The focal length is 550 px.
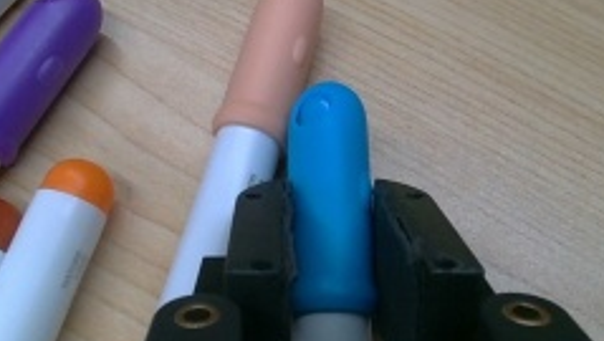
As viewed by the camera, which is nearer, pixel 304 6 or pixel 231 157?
pixel 231 157

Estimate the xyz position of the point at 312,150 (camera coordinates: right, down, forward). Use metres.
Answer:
(0.002, -0.003, 0.096)

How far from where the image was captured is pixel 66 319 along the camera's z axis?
0.362ft

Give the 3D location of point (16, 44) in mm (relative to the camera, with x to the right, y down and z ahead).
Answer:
(-64, -28, 121)

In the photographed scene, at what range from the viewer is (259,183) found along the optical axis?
0.303 ft

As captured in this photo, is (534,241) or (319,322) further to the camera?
(534,241)

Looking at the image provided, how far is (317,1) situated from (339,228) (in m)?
0.071

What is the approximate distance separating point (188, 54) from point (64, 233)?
0.057 m

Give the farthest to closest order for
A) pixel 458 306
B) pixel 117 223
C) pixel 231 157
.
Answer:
1. pixel 117 223
2. pixel 231 157
3. pixel 458 306

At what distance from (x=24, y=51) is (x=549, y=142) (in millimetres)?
122

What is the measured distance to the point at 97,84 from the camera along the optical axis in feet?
0.444

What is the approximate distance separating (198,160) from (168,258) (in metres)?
0.024

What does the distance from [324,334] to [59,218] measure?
5.8 cm

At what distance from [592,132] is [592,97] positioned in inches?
0.40

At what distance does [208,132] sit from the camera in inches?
5.12

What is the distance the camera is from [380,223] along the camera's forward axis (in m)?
0.086

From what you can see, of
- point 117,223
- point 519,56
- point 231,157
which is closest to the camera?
point 231,157

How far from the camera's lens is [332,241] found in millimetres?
86

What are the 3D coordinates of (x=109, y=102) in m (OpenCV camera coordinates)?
(-0.047, -0.017, 0.133)

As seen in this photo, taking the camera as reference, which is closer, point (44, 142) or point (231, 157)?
point (231, 157)

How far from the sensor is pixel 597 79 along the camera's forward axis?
5.47 inches

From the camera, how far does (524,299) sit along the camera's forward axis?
0.224 feet

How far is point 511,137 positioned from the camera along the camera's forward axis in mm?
131
